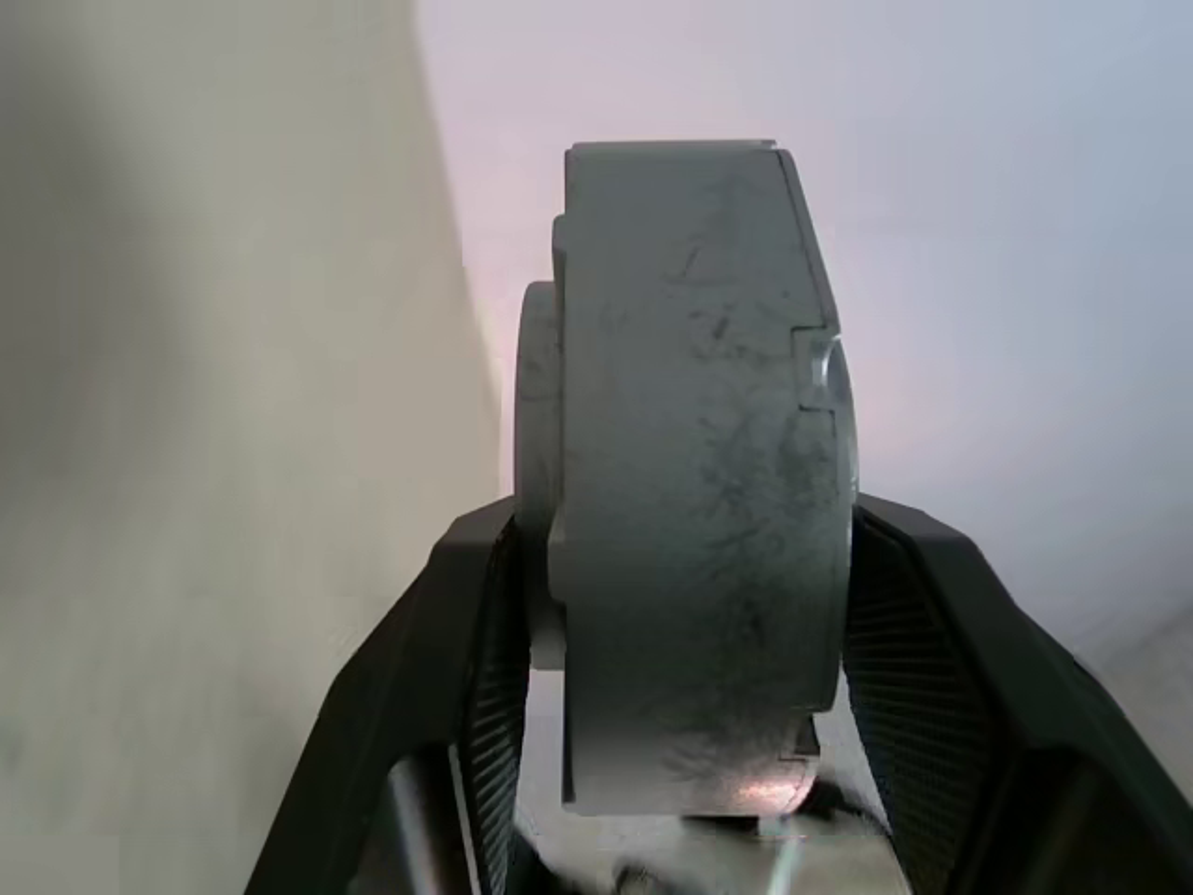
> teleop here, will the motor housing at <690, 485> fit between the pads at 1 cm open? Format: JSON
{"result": false}
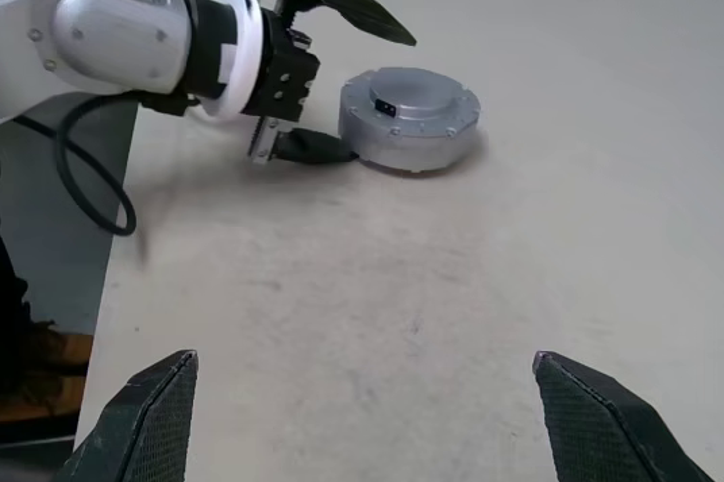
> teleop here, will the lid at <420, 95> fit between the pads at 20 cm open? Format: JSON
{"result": true}
